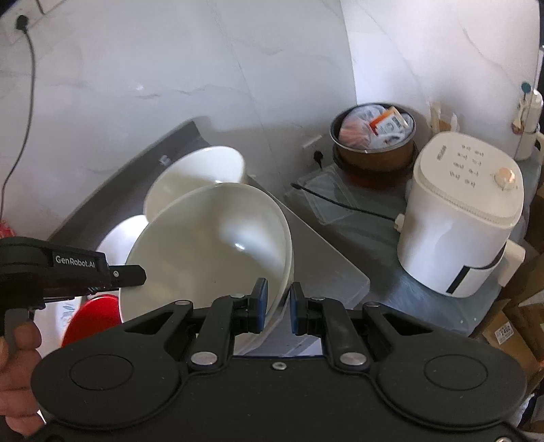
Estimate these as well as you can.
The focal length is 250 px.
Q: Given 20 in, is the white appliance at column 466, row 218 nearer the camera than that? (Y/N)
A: Y
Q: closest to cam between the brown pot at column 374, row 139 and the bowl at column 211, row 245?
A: The bowl
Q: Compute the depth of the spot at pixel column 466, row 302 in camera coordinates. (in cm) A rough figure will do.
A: 39 cm
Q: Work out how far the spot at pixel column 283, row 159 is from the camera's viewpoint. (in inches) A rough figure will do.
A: 31 in
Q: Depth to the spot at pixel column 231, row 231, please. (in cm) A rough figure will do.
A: 21 cm
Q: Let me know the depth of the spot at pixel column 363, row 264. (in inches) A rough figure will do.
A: 21 in
